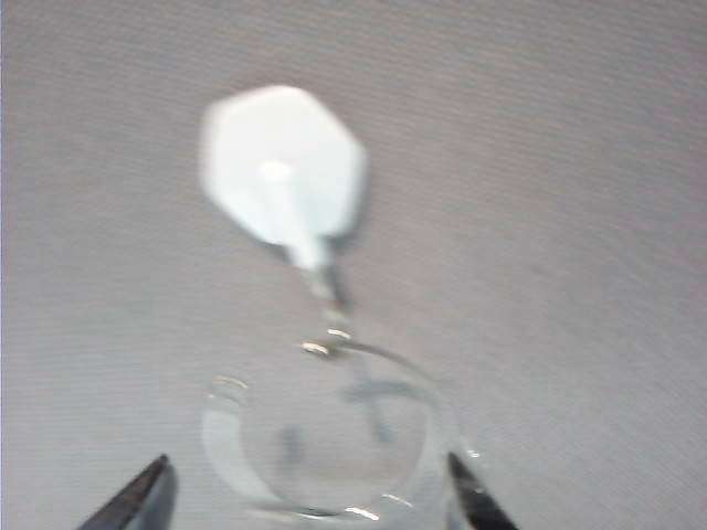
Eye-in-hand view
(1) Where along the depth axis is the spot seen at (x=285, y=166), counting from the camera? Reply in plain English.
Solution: Depth: 100 mm.
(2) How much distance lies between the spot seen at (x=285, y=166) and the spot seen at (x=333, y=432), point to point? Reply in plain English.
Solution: ~69 mm
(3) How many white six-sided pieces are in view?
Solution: There is one white six-sided piece.
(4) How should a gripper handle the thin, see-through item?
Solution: Grip it gently so that it doesn't bend or crack.
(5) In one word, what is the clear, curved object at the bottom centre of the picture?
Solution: Ring
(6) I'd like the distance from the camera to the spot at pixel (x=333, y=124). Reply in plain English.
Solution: The depth is 98 mm.
